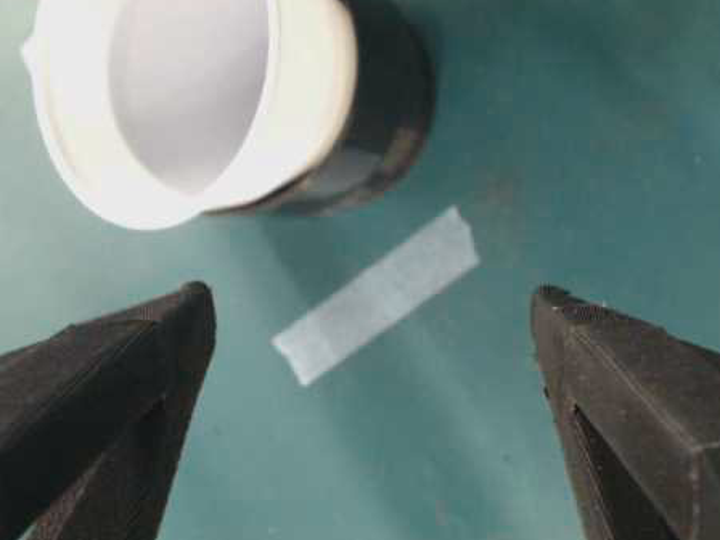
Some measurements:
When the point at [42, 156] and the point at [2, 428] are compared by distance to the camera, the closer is the point at [2, 428].
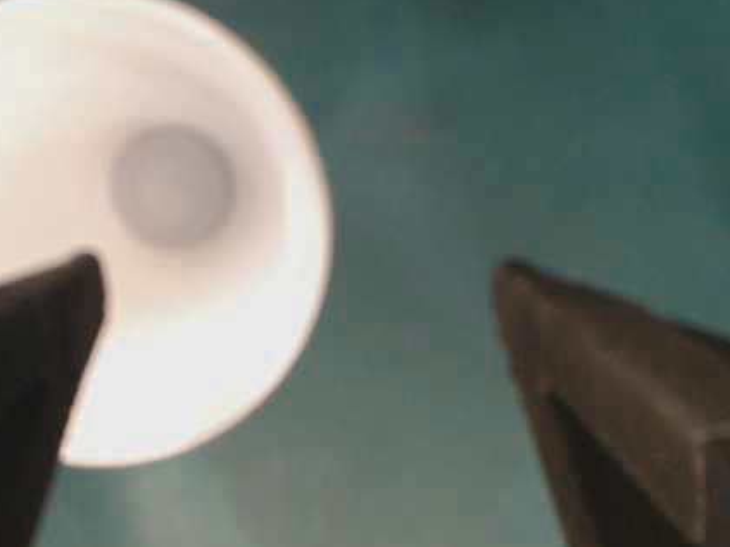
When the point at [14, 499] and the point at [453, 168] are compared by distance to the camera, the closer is the point at [14, 499].
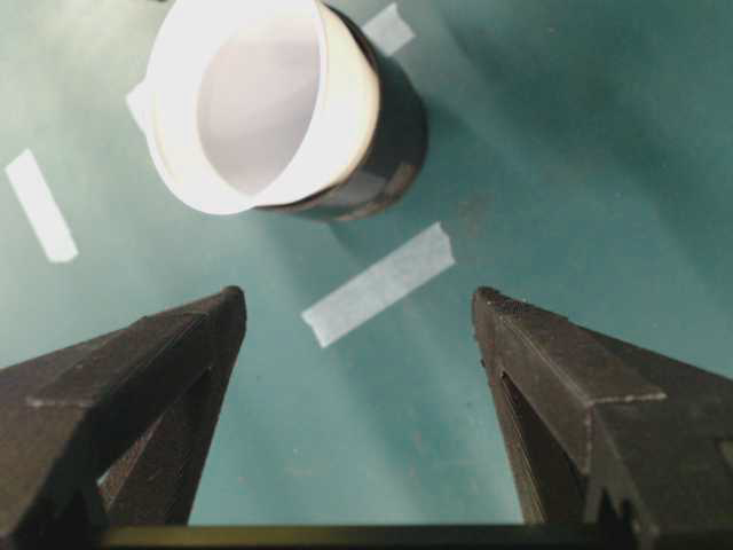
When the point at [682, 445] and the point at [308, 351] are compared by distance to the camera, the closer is the point at [682, 445].
